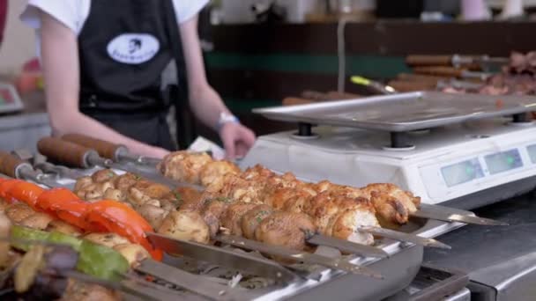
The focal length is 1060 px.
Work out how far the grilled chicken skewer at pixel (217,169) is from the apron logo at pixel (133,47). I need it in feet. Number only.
2.0
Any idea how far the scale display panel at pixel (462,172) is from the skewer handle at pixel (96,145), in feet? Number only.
1.5
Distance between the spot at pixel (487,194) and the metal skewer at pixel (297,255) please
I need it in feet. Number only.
1.1
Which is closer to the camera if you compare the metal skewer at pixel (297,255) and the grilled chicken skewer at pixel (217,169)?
metal skewer
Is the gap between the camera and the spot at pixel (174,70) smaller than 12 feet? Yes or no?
yes
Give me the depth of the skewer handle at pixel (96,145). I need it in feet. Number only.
4.4
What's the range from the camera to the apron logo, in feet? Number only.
5.8
